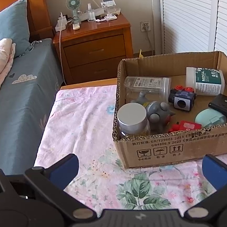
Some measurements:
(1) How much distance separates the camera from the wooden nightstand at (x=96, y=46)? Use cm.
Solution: The depth is 112.6 centimetres.
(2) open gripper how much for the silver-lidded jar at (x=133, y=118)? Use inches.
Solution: It's about 1.5 inches across.
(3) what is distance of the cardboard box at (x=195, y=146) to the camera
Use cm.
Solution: The cardboard box at (x=195, y=146) sits about 28.3 centimetres away.
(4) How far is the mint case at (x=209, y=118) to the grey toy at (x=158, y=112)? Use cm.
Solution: approx 9.2 centimetres
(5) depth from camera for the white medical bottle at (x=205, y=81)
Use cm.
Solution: It's roughly 38.1 centimetres from the lens.
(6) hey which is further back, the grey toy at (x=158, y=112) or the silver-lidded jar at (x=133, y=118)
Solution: The grey toy is further away.
